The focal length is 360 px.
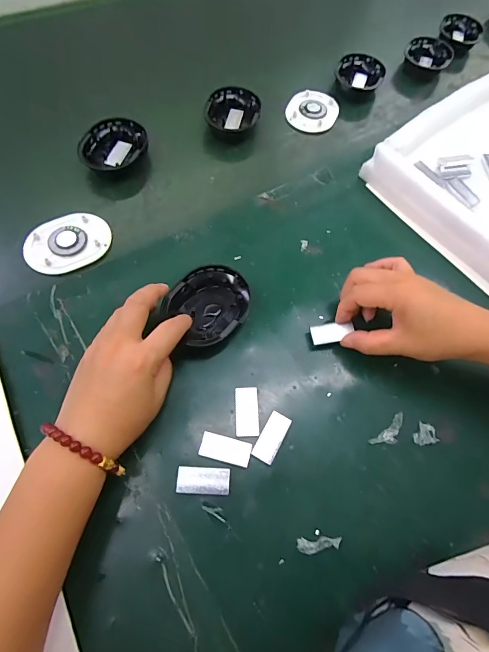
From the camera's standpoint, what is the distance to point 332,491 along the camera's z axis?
303 mm

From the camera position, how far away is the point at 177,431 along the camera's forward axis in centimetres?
31.4

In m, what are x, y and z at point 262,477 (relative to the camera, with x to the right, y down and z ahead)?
(0.015, 0.126, 0.301)

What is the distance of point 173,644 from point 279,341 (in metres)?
0.249

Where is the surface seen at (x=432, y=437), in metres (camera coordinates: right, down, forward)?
(0.168, 0.099, 0.323)

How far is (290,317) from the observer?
1.230 ft

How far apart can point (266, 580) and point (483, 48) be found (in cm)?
85.0

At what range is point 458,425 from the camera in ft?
1.098

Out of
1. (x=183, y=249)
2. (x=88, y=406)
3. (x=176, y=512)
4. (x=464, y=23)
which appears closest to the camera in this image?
(x=88, y=406)

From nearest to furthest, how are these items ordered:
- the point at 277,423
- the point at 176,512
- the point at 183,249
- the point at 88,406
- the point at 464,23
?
the point at 88,406 → the point at 176,512 → the point at 277,423 → the point at 183,249 → the point at 464,23

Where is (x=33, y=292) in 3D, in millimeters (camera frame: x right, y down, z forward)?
(-206, -33, 354)

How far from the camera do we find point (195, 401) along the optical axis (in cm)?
32.7

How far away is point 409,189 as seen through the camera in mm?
426

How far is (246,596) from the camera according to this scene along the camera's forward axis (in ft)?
0.881

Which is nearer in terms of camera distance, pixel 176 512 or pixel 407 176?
pixel 176 512

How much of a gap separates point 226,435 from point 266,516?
2.77 inches

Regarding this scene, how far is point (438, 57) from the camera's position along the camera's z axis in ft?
1.932

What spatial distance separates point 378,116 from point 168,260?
39.3 cm

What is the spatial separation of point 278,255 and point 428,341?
0.178 metres

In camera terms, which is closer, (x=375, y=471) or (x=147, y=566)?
(x=147, y=566)

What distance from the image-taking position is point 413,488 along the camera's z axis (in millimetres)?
312

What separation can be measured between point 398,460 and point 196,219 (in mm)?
325

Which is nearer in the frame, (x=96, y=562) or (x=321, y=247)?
(x=96, y=562)
